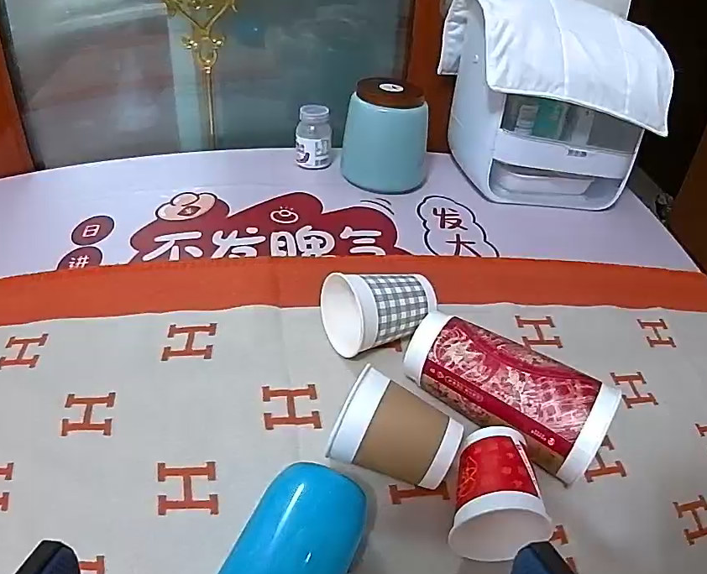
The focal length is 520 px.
Tell me how far into the scene pixel (x=335, y=70) sits, measured from the camera.
Answer:
0.788 metres
Distance of pixel (x=604, y=263) from the lens?
Answer:
0.649 metres
depth of pixel (x=634, y=156)
Answer:
0.691 metres
If I'm looking through this camera, how far away is pixel (x=230, y=72)?
Answer:
0.758 metres
Tell me if pixel (x=3, y=242) is nearer to the camera than 0.2 metres. Yes or no?
Answer:
no
I'd like the distance from the camera to pixel (x=501, y=516).
Answer:
0.316 metres
camera to pixel (x=298, y=41) distance pls
Answer:
0.743 metres
Find the real distance, not the image one, between pixel (x=634, y=156) and pixel (x=3, y=242).
Answer:
0.902 metres
